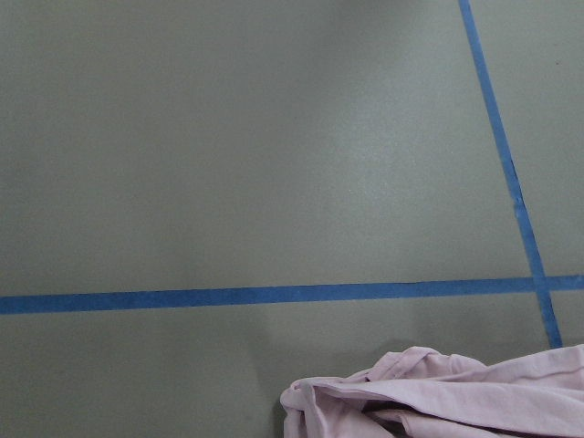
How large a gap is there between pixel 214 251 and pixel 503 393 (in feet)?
0.64

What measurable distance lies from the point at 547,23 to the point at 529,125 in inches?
4.50

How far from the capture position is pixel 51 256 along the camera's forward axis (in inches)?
9.77

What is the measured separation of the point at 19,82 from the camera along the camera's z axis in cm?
28.3

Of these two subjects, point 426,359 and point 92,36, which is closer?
point 426,359

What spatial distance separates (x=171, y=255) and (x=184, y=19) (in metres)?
0.18

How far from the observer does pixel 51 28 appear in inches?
11.82

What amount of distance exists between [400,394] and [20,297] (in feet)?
0.73

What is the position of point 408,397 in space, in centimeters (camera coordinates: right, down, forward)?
(6.6, 10.1, 24.3)

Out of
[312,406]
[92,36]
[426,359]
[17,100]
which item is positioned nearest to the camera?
[312,406]

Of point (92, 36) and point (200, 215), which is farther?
point (92, 36)

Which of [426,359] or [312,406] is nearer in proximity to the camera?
[312,406]

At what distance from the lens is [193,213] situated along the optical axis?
0.877 ft

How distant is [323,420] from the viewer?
0.773ft

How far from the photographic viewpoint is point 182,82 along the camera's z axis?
0.30m

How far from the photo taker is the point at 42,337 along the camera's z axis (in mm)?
233

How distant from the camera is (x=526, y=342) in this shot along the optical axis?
26.9 cm

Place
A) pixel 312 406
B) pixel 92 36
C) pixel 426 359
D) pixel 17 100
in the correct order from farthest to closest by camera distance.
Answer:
pixel 92 36
pixel 17 100
pixel 426 359
pixel 312 406

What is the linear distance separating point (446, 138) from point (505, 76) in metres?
0.09

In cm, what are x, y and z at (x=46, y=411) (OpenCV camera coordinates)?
(-12.9, 10.0, 22.2)

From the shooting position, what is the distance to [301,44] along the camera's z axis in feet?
1.06

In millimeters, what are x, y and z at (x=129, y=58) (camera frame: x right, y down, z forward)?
(-116, -115, 301)

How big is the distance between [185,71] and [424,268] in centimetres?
21.5
